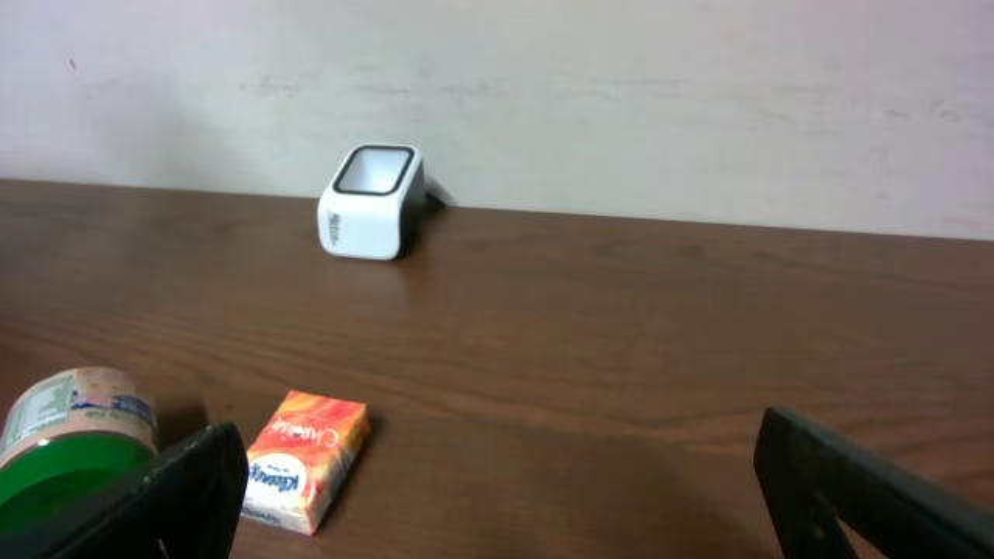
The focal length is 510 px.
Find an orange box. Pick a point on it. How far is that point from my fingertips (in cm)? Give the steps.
Where the fingertips would meet: at (491, 462), depth ~ 9.5 cm
Orange box: at (305, 447), depth ~ 27.3 cm
Ahead = object depth - fingertip depth = 27.3 - 9.5 = 17.8 cm
Right of the fingertips ~ -10.2 cm
Down from the fingertips ~ 5.8 cm
Straight-line distance = sqrt(ahead**2 + right**2 + down**2) = sqrt(17.8**2 + (-10.2)**2 + 5.8**2) = 21.3 cm
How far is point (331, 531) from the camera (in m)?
0.262
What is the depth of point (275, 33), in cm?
58.0
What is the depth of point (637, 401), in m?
0.341
